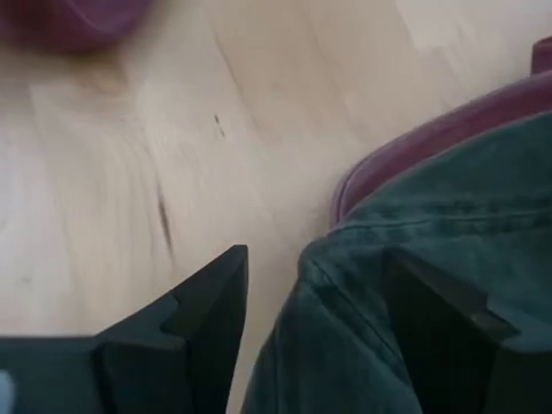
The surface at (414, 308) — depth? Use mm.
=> ~91mm
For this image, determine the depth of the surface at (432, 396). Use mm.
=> ~84mm
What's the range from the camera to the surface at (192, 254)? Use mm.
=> ~174mm
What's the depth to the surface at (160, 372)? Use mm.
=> ~51mm
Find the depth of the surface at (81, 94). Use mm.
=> ~189mm
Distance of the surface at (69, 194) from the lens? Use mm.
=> ~178mm
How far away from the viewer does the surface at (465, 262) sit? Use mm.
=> ~132mm
